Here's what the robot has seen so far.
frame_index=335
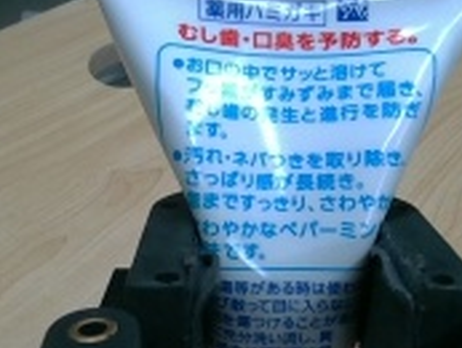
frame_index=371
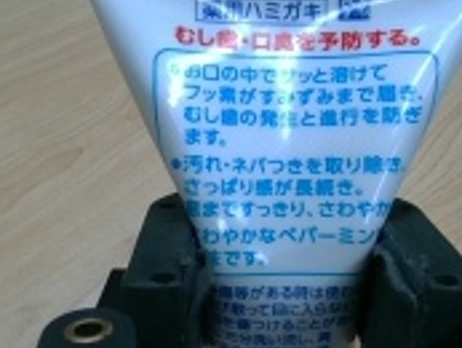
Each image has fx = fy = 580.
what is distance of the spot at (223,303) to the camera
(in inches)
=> 3.4 in
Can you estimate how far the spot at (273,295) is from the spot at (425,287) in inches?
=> 0.9 in
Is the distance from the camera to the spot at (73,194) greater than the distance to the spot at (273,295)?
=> Yes
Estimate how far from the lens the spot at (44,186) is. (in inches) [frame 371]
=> 10.4 in
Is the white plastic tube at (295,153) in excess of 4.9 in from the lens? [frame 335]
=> No
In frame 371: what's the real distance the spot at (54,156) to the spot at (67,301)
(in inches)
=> 3.0 in
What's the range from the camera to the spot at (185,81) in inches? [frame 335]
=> 3.3 in
